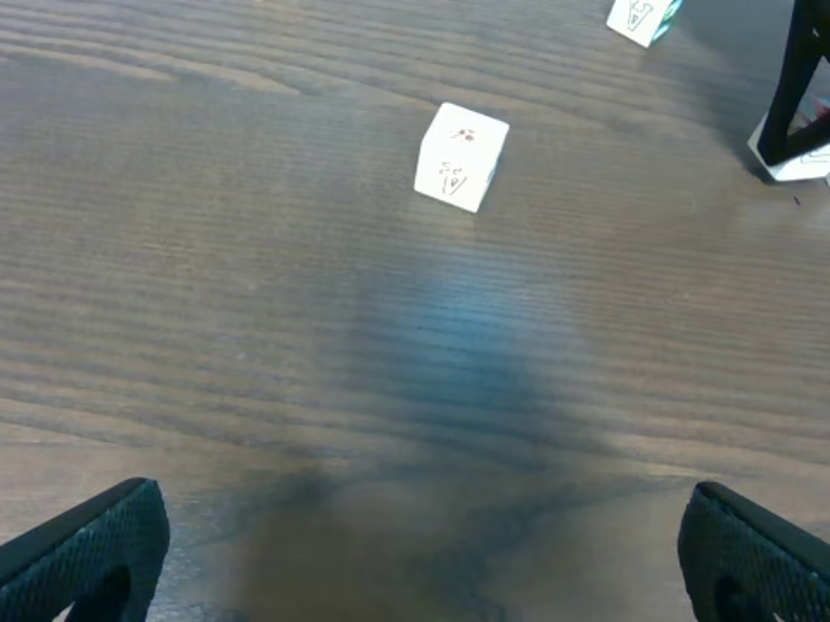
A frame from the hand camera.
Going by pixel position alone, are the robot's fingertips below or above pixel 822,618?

Above.

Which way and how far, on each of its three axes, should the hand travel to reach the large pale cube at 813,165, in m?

Right: 0.192 meters / up: 0.017 meters / forward: 0.205 meters.

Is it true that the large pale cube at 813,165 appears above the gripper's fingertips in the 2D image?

Yes.

